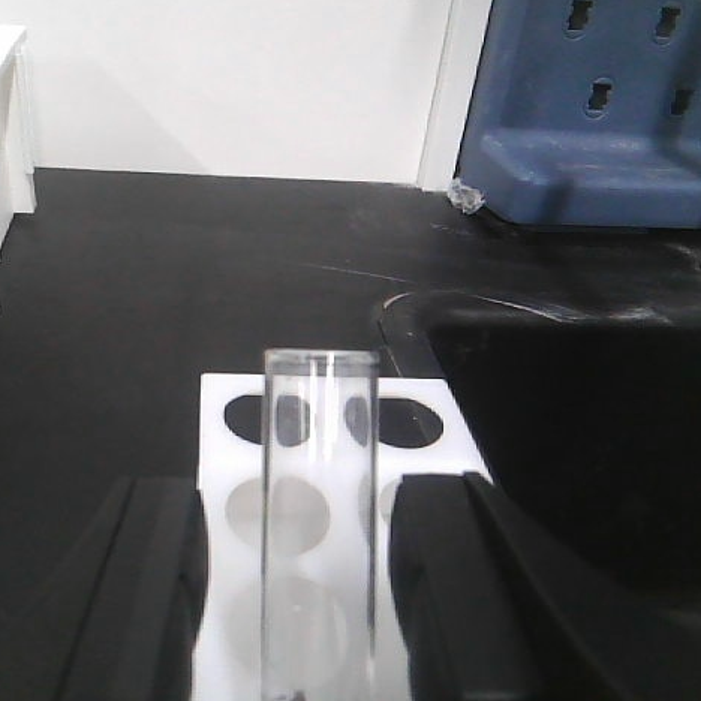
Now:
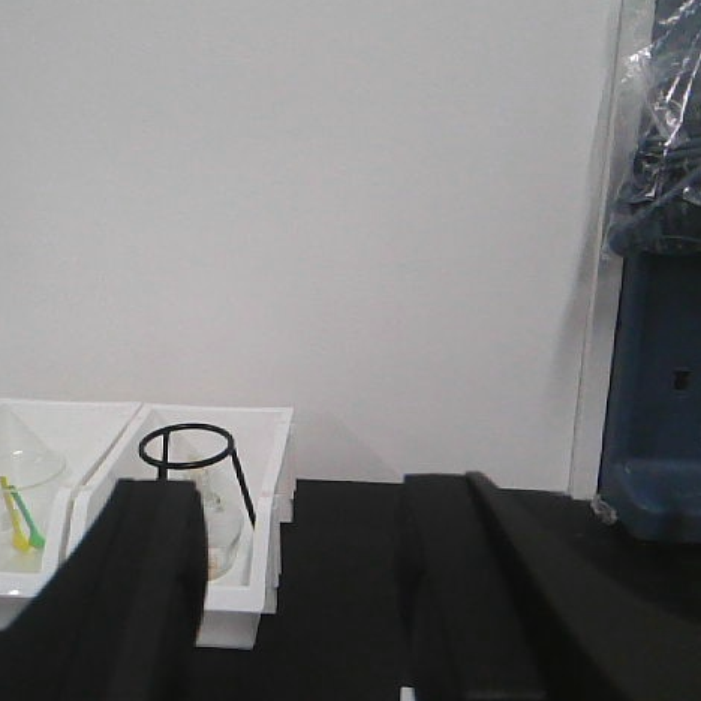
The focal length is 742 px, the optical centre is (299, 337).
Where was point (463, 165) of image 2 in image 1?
out of view
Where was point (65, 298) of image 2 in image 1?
out of view
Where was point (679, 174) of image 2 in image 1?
out of view
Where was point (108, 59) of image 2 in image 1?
out of view
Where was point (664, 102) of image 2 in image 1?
out of view
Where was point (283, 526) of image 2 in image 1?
[14, 216]
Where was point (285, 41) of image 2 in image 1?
out of view
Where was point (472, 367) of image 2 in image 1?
out of view
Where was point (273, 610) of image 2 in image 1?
out of view
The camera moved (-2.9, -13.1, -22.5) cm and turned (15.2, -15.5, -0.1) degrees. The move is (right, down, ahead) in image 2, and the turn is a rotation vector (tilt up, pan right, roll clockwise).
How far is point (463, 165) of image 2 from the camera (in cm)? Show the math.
Match in image 1: out of view, so can't triangulate
Depth ~ 70.7 cm
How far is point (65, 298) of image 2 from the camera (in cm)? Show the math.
Match in image 1: out of view, so can't triangulate
Depth ~ 79.5 cm
